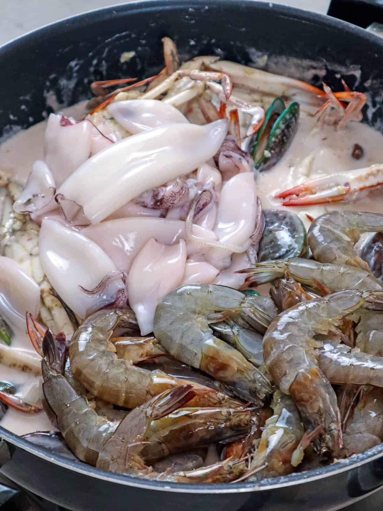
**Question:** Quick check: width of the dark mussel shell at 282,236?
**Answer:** roughly 34 millimeters

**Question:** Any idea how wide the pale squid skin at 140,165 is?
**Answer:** roughly 40 millimeters

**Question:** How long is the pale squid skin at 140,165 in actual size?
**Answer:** roughly 131 millimeters

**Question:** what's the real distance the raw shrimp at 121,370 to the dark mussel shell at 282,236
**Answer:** roughly 178 millimeters

